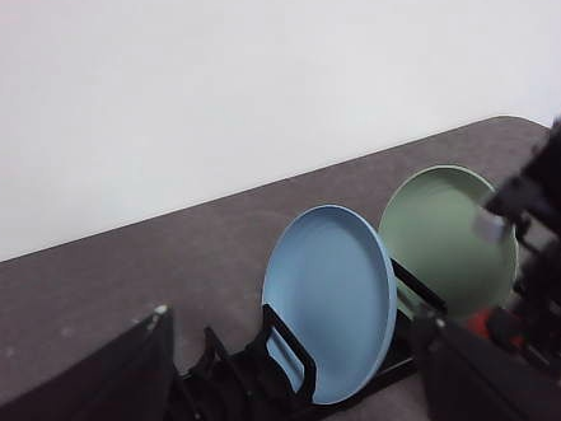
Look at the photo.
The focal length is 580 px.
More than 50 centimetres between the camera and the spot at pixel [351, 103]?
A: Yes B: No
A
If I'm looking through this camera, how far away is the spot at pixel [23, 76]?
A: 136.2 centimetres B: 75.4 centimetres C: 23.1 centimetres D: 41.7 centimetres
B
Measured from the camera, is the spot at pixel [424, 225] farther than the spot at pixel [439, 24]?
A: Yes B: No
B
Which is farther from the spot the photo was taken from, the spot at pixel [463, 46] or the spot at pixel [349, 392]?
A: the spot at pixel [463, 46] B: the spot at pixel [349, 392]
A
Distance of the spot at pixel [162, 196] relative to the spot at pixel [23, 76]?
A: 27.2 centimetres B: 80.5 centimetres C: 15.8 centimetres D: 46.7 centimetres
A
